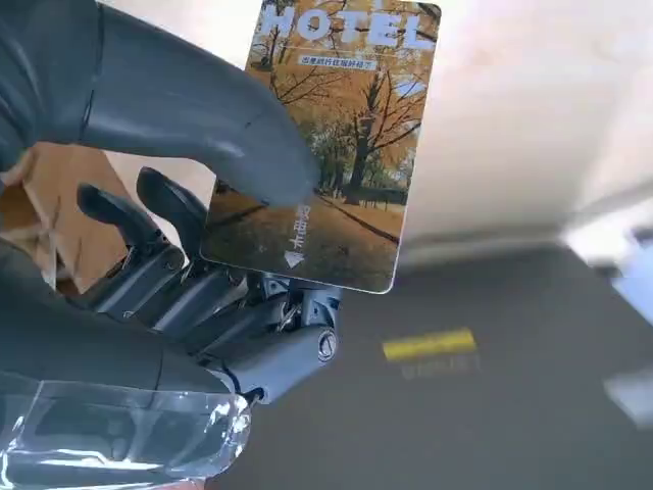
How far into the scene is the surface at (x=557, y=302), counting from the camera? Answer in cm.
38.0 cm
How far back from the lens is the surface at (x=639, y=163)? Answer in cm.
39.0 cm
Camera-to-surface at (x=590, y=403) range? Answer in cm.
30.6 cm
